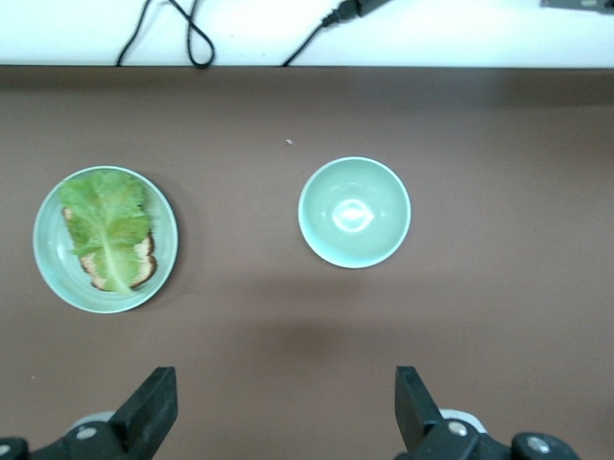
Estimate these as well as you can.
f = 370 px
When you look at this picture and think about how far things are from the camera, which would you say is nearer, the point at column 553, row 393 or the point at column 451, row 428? the point at column 451, row 428
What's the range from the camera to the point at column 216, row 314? approximately 0.513 m
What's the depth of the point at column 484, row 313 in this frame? approximately 0.495 m
